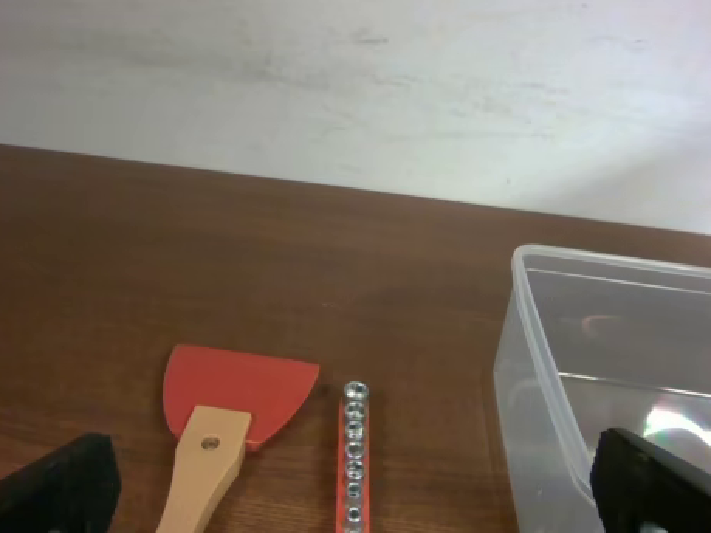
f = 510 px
(1) After going 20 centimetres forward, am I still short of the wooden handle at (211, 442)? Return a boolean.
Solution: False
(2) Is it a move to the right to line the TCP up with the wooden handle? Return a boolean.
Solution: False
